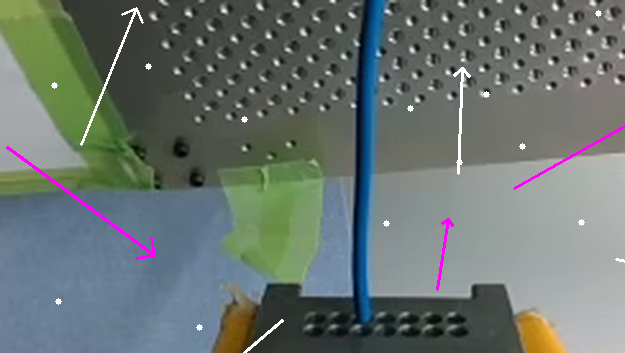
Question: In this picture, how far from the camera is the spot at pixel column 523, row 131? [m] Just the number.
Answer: 0.494

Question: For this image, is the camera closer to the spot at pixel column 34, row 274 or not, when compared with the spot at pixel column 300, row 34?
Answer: No

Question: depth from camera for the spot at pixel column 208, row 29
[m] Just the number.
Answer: 0.446

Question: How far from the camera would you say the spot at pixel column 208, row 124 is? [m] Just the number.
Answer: 0.504

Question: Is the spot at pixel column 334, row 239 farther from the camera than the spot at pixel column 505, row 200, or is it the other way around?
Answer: spot at pixel column 505, row 200

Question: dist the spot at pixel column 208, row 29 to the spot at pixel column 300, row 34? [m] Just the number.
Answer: 0.052

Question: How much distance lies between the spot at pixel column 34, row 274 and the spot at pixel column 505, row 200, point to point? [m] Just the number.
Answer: 0.599

